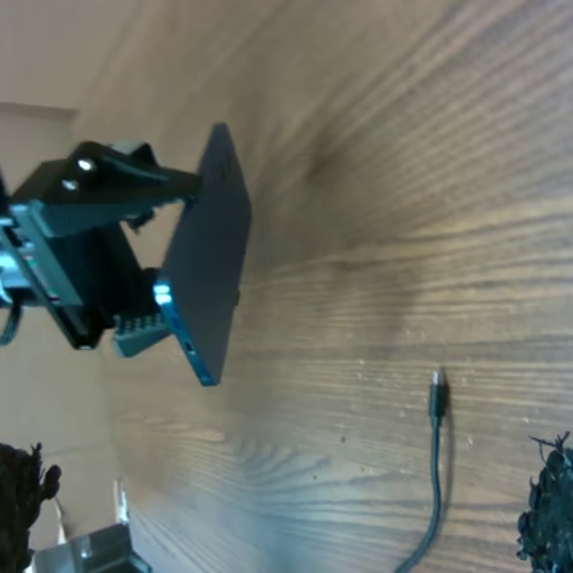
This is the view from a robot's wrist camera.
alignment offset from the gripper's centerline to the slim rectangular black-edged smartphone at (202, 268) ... Left by 0.046 m / down by 0.030 m
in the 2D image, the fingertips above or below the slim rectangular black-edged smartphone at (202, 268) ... Below
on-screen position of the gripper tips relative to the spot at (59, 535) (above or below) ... Above
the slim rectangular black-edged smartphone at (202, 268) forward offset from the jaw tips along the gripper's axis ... 0.170 m
